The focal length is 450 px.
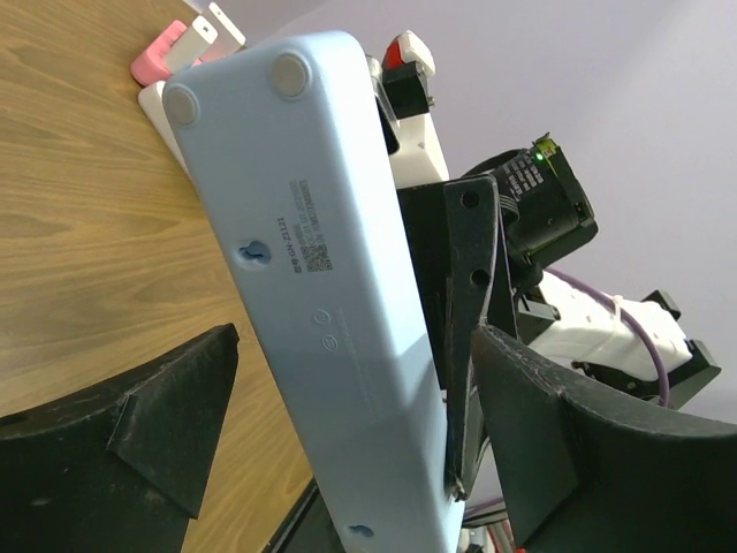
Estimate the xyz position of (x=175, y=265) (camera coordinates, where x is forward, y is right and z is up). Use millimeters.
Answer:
(442, -193, 17)

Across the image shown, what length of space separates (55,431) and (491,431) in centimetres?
10.5

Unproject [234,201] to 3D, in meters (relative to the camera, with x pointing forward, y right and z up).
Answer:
(0.110, -0.034, 0.020)

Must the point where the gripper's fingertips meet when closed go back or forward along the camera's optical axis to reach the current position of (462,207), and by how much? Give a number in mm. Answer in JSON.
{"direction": "forward", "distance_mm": 36}

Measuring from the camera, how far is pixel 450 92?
837 millimetres

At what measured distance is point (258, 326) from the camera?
123 millimetres

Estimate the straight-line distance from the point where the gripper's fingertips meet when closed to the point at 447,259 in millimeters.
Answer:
66

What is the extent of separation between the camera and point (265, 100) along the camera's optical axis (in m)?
0.097

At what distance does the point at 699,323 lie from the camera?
0.793m

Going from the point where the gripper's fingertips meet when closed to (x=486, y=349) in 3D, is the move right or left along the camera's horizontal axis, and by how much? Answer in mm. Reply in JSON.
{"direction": "right", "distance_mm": 40}

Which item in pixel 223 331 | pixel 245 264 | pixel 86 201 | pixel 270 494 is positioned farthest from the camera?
pixel 270 494

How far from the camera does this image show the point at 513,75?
2.657ft

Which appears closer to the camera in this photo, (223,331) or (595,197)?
(223,331)

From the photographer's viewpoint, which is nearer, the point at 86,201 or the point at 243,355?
the point at 86,201

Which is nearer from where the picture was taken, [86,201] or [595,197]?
[86,201]

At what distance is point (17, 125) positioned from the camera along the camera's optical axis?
1.089 ft

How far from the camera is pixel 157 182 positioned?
46.1 cm

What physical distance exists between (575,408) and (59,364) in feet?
1.061

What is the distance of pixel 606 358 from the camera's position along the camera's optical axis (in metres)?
0.395

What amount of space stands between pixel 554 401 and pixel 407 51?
17.1cm

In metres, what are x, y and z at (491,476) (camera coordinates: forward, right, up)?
(0.907, 0.242, -0.391)

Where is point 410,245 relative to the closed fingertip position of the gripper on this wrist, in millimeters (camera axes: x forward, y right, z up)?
(55, 23, 33)

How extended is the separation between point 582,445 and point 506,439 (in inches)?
1.73

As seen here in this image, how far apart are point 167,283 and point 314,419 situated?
13.17 inches

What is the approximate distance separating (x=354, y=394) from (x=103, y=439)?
6.5cm

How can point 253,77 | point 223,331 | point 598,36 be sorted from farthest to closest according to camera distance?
1. point 598,36
2. point 223,331
3. point 253,77

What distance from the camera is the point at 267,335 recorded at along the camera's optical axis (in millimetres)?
124
